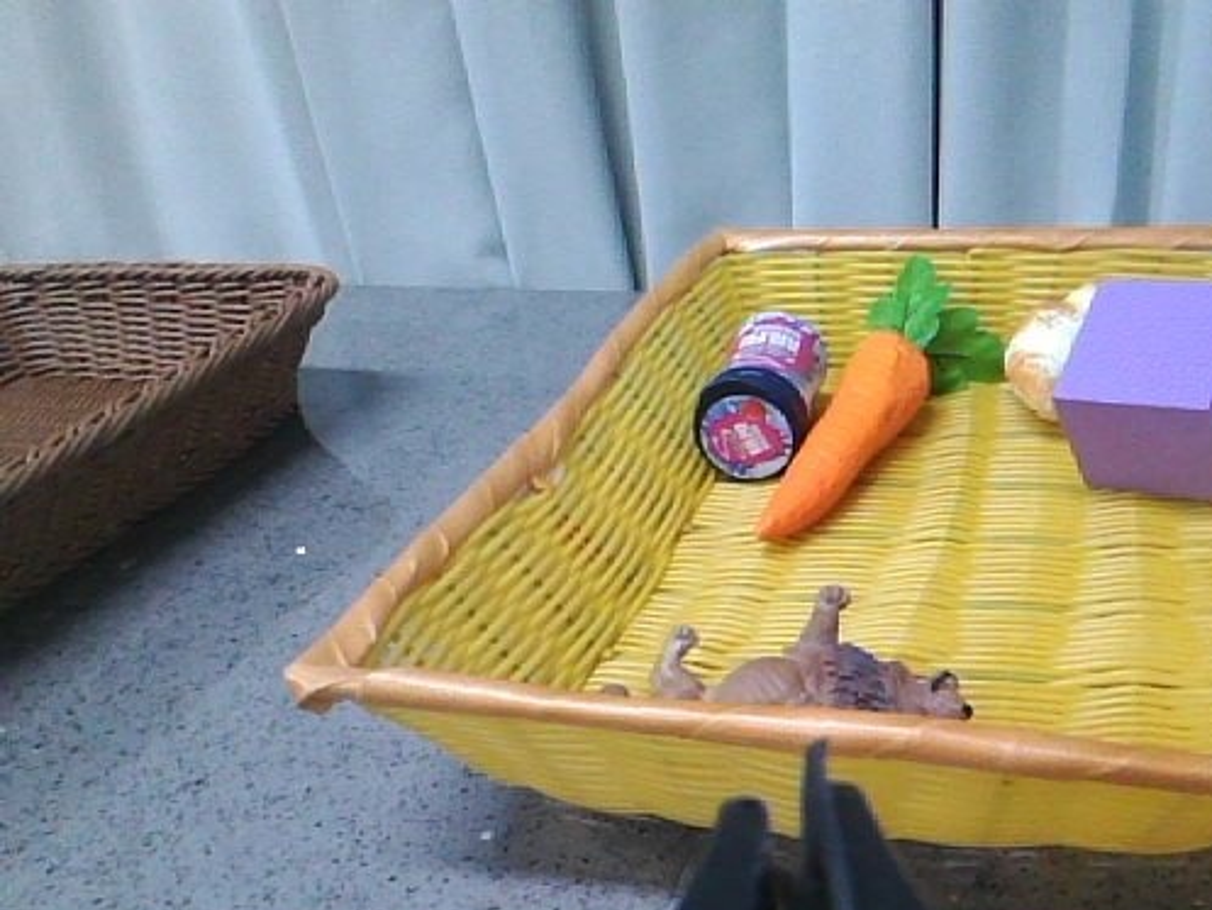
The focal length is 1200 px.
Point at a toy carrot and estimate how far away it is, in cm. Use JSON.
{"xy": [923, 347], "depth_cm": 55.1}
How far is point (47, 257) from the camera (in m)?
0.886
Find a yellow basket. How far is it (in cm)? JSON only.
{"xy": [1196, 677], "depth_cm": 38.7}
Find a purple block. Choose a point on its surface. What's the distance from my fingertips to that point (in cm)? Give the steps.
Where the fingertips would meet: at (803, 887), depth ≈ 11.7 cm
Purple block: at (1162, 389), depth ≈ 43.9 cm
Ahead = object depth − fingertip depth = 43.9 − 11.7 = 32.2 cm
Right of the fingertips ≈ 13.9 cm
Down from the fingertips ≈ -9.3 cm
Distance = √(ahead² + right² + down²) = √(32.2² + 13.9² + (-9.3)²) = 36.3 cm
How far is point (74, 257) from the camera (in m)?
0.882
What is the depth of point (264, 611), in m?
0.472
